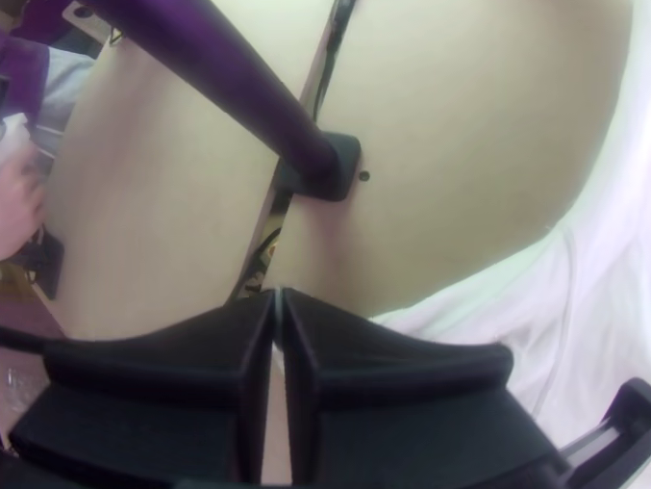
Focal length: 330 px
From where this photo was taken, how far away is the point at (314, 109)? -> around 22.7 centimetres
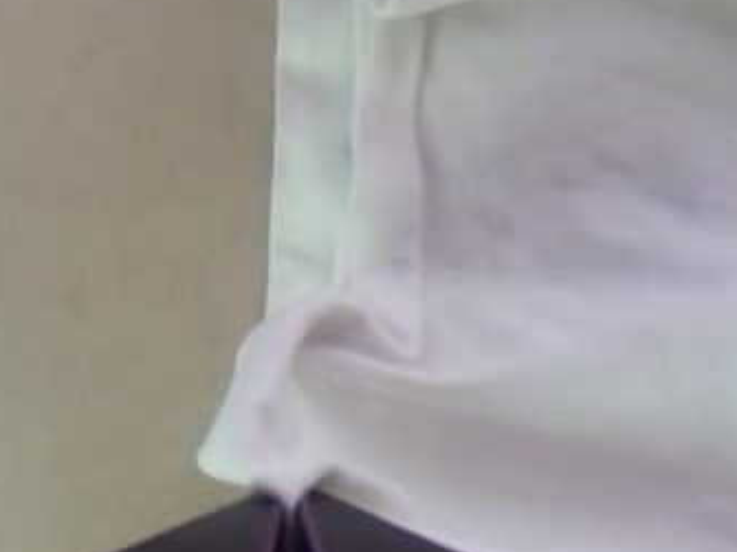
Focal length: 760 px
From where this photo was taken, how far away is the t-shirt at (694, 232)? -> around 16.8 centimetres
